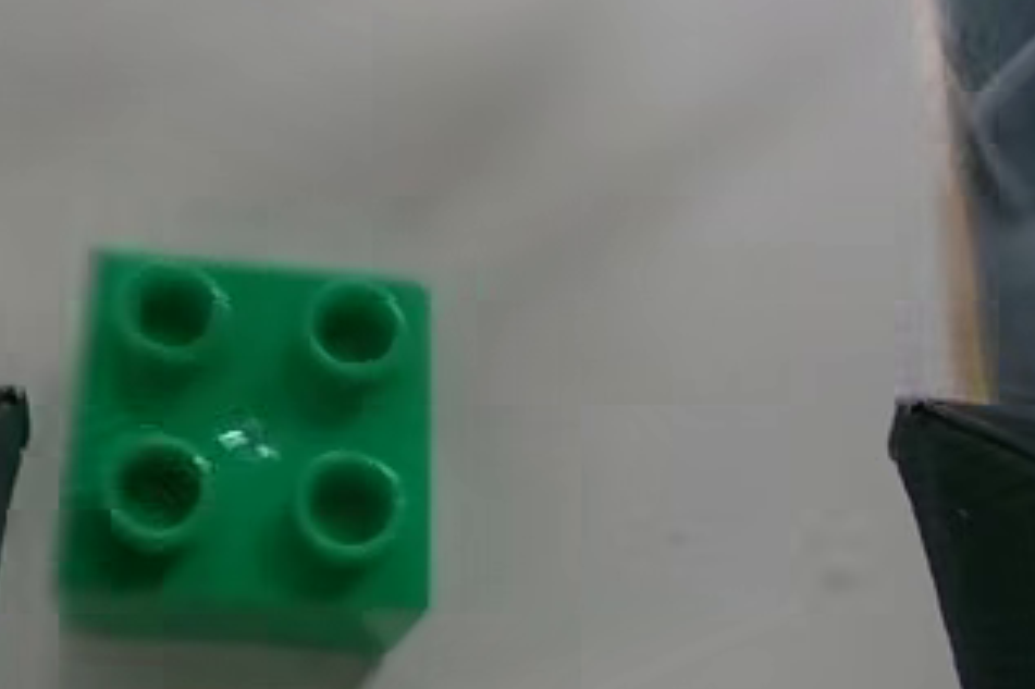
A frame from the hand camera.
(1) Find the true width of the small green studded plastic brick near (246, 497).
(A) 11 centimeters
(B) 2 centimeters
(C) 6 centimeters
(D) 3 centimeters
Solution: D
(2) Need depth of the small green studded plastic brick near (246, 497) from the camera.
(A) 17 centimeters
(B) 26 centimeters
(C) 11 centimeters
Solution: C
